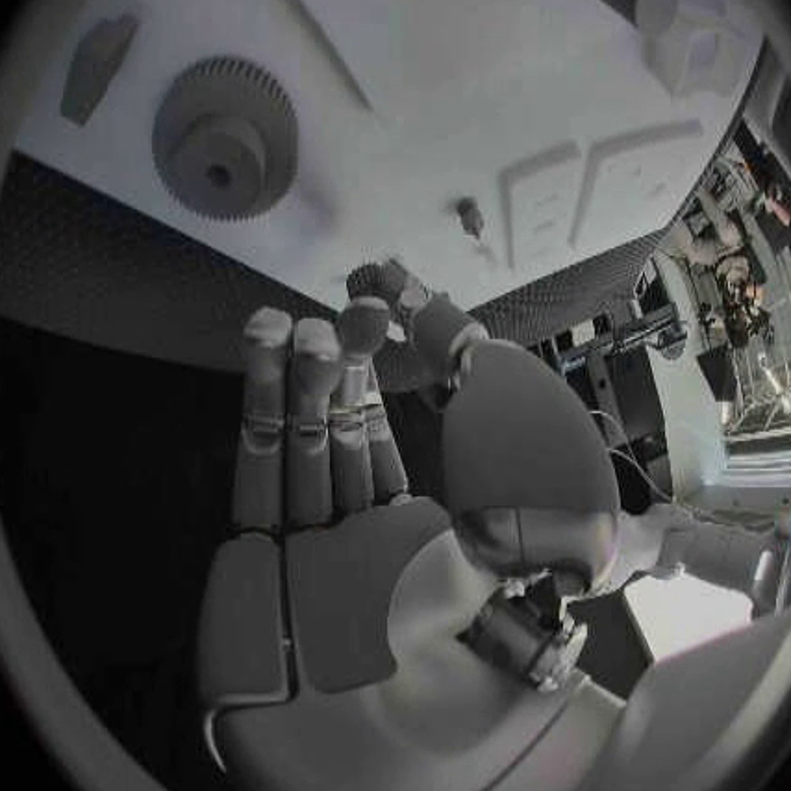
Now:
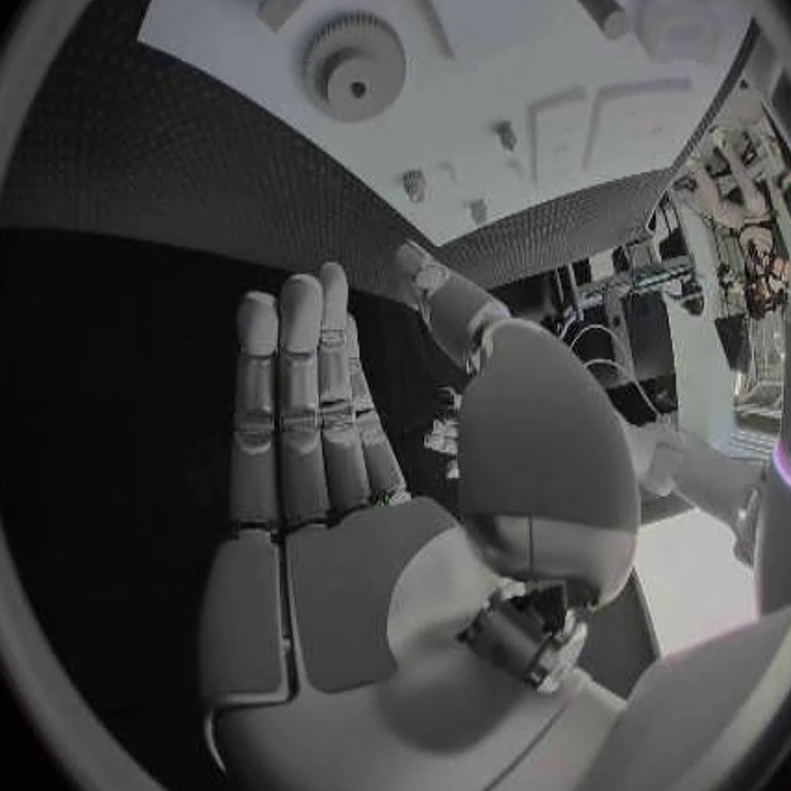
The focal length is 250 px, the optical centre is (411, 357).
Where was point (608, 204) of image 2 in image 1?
[595, 277]
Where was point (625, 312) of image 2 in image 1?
[610, 371]
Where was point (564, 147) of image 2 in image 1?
[547, 223]
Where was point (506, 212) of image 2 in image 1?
[477, 302]
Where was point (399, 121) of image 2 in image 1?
[316, 211]
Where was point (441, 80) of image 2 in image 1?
[365, 147]
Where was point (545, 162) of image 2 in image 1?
[524, 244]
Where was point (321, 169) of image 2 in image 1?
[233, 276]
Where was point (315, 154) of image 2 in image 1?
[220, 260]
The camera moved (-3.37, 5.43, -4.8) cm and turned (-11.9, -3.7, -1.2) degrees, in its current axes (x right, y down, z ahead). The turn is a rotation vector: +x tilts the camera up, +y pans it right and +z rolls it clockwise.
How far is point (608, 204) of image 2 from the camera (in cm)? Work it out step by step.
Same point in image 1: (595, 277)
Lens distortion: too large to triangulate
Estimated depth ≈ 30.7 cm
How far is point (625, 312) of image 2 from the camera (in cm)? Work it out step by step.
Same point in image 1: (610, 371)
Lens distortion: too large to triangulate
Estimated depth ≈ 87.8 cm
